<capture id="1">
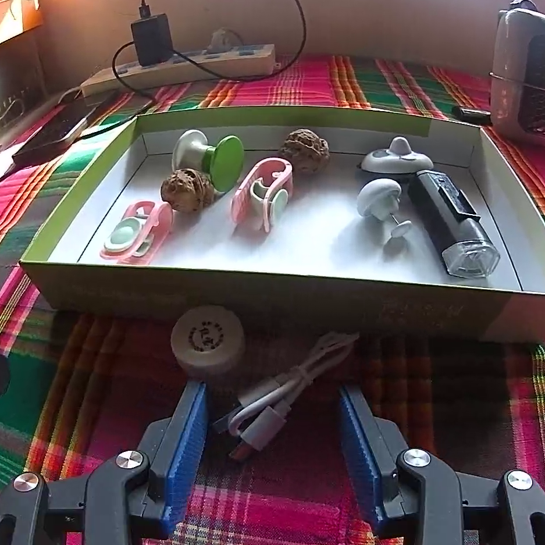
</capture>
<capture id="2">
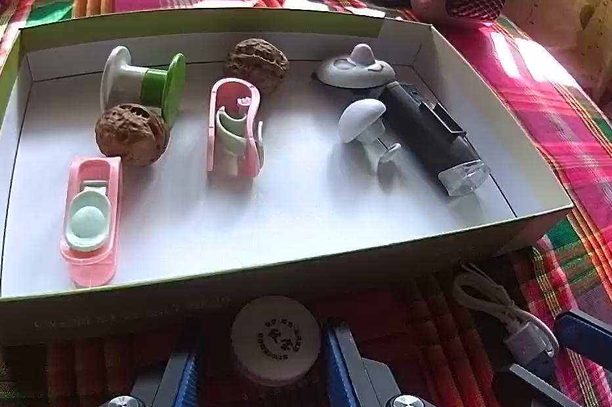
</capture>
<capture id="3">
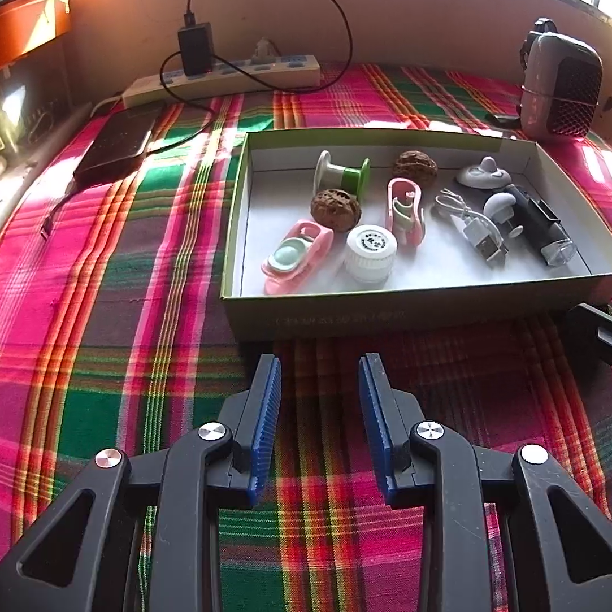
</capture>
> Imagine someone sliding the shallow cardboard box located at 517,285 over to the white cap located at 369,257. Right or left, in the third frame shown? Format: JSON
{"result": "left"}
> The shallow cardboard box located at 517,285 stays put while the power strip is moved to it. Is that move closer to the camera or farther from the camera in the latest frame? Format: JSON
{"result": "closer"}
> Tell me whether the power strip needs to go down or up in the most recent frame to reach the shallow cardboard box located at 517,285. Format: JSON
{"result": "down"}
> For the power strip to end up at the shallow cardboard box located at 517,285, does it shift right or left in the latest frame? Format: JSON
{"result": "right"}
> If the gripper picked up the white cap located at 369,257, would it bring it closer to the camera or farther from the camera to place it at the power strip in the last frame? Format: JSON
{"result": "farther"}
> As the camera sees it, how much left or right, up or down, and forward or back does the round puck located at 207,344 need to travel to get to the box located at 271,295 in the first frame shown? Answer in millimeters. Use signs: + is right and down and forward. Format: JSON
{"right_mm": 22, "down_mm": -17, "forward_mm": 2}
